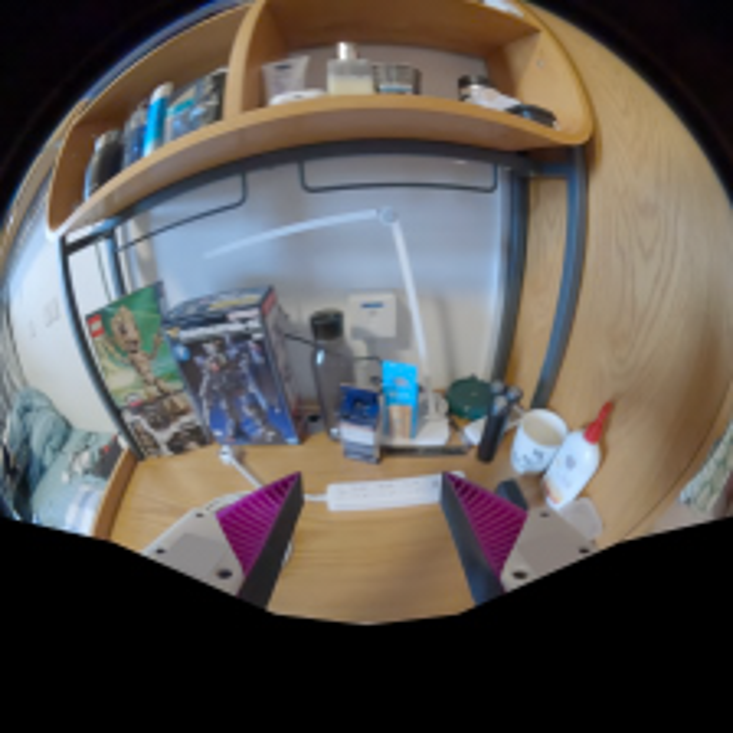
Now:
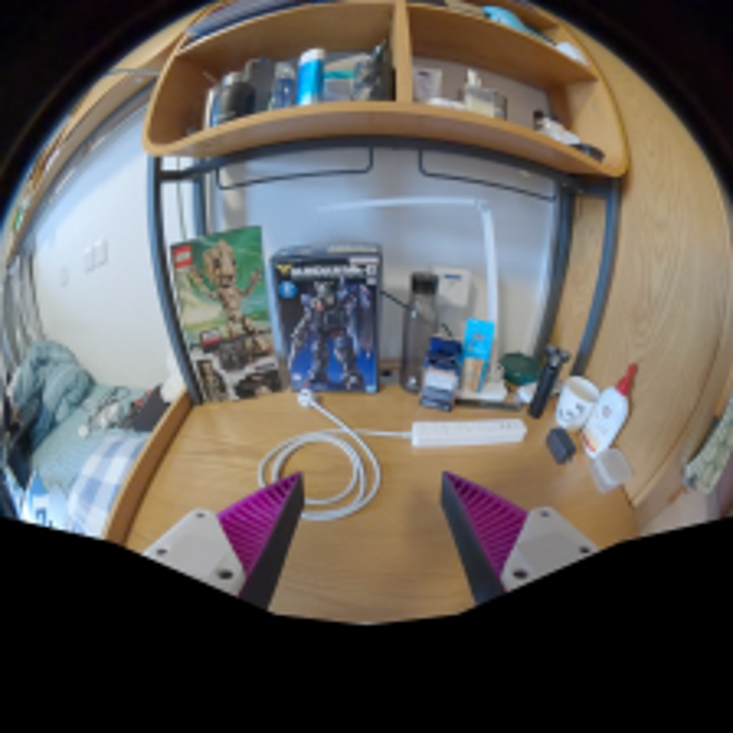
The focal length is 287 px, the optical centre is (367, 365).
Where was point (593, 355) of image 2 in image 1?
[558, 384]
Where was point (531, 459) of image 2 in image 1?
hidden
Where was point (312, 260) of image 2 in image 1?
[195, 320]
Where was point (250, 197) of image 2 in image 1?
[157, 247]
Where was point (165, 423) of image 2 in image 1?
[114, 481]
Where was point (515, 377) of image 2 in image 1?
[464, 412]
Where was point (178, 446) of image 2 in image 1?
[127, 503]
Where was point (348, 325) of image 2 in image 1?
[248, 383]
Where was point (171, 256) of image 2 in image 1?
[88, 327]
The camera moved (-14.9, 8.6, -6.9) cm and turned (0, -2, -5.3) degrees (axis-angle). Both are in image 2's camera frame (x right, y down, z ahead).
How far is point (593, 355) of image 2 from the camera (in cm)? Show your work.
Match in image 1: (558, 384)
Lens distortion: too large to triangulate
Estimated depth ≈ 48.5 cm
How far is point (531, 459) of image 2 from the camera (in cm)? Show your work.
Match in image 1: hidden, so can't triangulate
Estimated depth ≈ 44.7 cm
